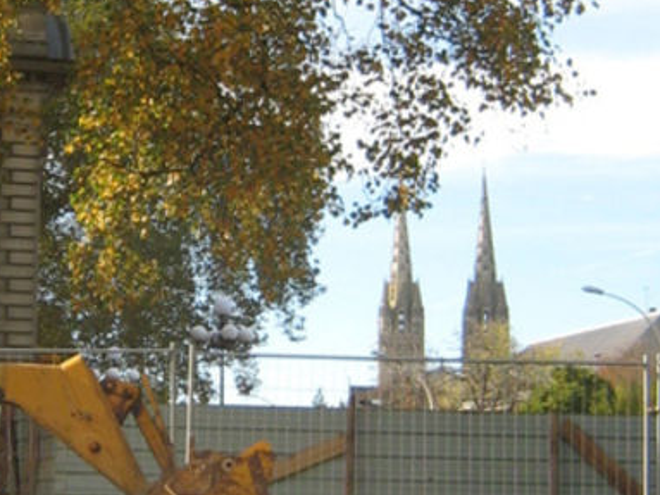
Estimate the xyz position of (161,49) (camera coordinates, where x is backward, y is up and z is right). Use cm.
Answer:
(-2087, 216, -184)

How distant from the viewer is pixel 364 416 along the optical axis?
57.7 ft

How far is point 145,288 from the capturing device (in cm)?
2629

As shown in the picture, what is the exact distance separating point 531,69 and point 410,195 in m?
1.98

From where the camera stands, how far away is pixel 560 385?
61.4 ft

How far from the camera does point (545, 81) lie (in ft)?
71.5

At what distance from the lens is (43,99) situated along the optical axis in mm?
32190

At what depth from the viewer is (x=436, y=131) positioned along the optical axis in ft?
72.3

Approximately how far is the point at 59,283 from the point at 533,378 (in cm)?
3253

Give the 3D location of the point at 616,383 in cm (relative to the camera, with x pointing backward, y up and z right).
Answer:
(-1888, -131, 274)

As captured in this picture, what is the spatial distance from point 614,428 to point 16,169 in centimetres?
1655

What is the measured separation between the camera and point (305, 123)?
21201 millimetres

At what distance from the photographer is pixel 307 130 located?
69.6ft

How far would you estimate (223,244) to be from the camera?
22954 mm

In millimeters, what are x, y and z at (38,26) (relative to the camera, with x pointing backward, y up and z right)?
(-31551, 3666, -4825)
